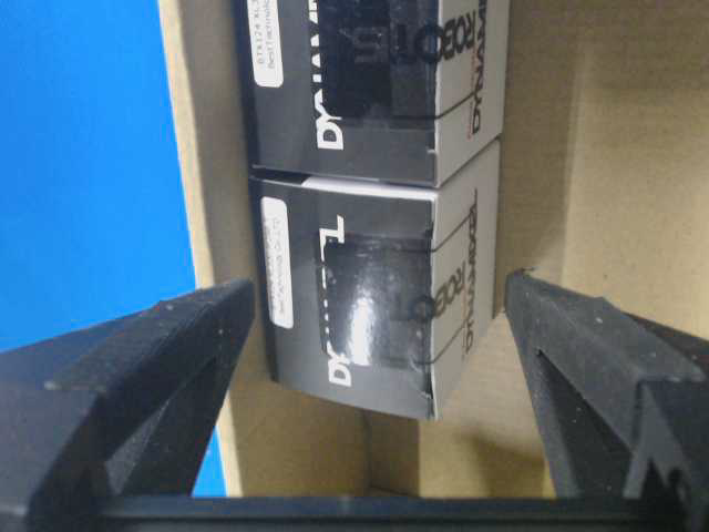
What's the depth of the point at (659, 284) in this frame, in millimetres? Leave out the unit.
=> 193
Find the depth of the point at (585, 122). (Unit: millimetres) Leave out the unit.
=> 185
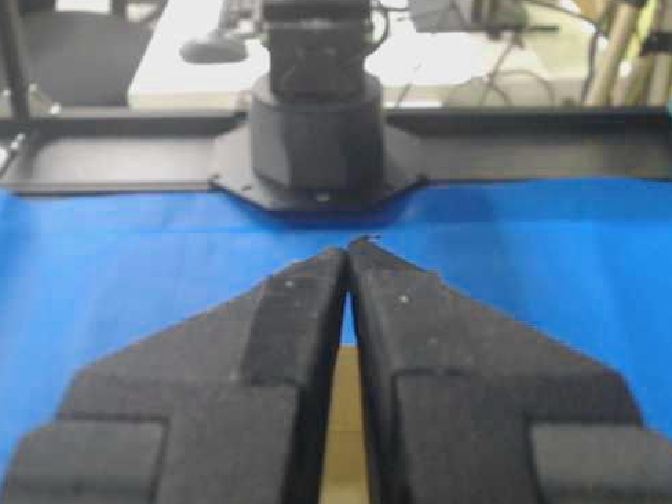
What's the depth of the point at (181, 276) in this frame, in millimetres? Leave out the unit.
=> 642
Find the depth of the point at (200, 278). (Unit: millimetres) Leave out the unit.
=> 639
